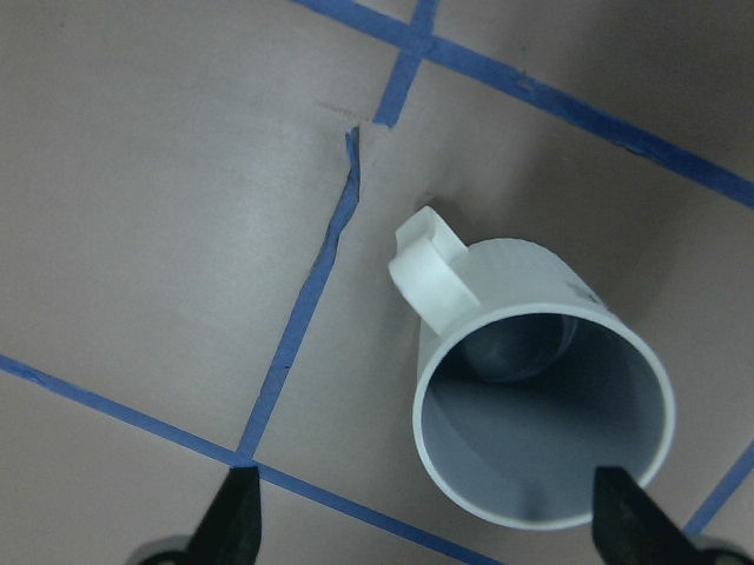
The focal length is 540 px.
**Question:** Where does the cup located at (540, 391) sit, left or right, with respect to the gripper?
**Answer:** Should be right.

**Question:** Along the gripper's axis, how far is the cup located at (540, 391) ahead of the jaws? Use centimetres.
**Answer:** That'd be 10.1 cm.

